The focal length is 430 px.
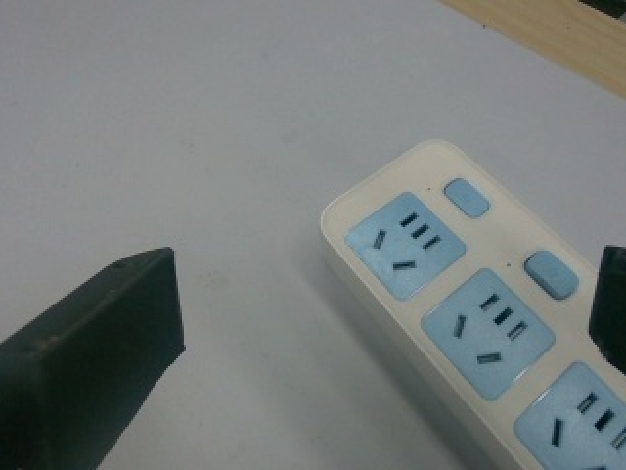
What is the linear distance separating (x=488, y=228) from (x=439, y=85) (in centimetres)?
11.3

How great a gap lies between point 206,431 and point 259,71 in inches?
7.41

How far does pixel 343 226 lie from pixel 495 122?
116 mm

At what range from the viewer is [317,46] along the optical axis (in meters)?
0.254

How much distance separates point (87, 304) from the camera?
7.0 cm

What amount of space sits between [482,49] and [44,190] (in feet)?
0.810

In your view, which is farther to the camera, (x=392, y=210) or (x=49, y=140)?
(x=49, y=140)

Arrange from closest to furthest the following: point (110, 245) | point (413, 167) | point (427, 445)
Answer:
point (427, 445) < point (413, 167) < point (110, 245)

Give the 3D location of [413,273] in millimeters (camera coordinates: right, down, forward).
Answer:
(36, 13, 148)

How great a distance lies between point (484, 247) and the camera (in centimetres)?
15.0

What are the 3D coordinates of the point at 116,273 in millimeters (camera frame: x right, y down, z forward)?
(-35, 7, 80)

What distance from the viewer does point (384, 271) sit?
149 mm

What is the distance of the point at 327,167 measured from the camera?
0.211 metres

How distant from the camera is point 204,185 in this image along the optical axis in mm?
211

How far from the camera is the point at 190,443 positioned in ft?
0.510

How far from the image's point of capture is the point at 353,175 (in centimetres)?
20.7

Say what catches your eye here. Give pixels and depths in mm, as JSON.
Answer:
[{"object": "power strip", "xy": [480, 324], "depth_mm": 137}, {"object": "white desk", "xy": [130, 118], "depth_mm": 236}]

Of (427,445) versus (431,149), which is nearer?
(427,445)
